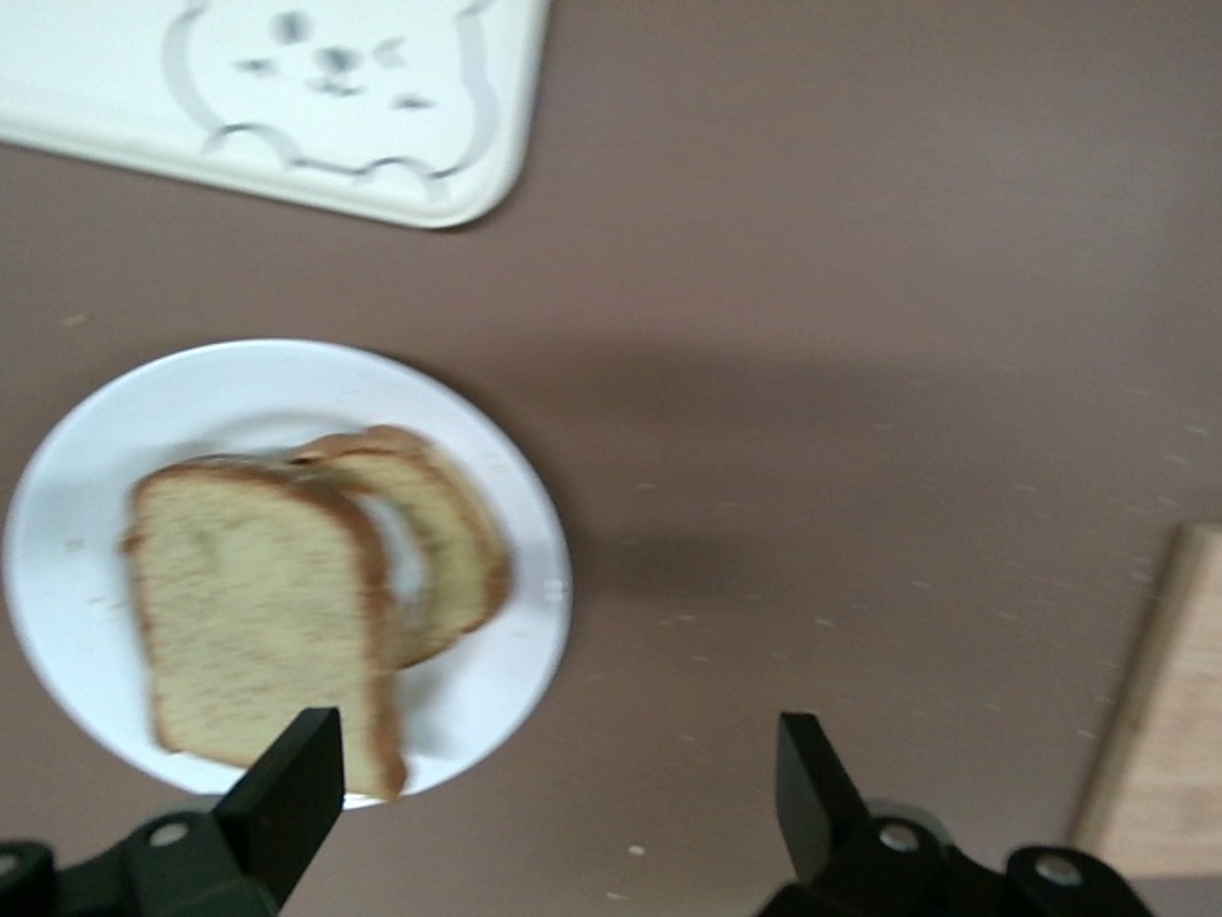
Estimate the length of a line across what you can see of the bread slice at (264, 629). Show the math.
Real span ≈ 10.4 cm
Opposite edges: (143, 637), (395, 622)
Span in pixels = √((395 - 143)² + (637 - 622)²) = 252 px
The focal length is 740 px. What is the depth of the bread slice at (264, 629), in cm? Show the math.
Distance from the camera = focal length · real span / span in pixels = 740 · 10.4 / 252 = 30.5 cm
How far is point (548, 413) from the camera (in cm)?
33.6
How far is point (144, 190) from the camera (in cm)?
28.6
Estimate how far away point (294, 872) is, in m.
0.127
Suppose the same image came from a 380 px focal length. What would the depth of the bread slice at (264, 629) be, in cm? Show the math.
Distance from the camera = focal length · real span / span in pixels = 380 · 10.4 / 252 = 15.7 cm
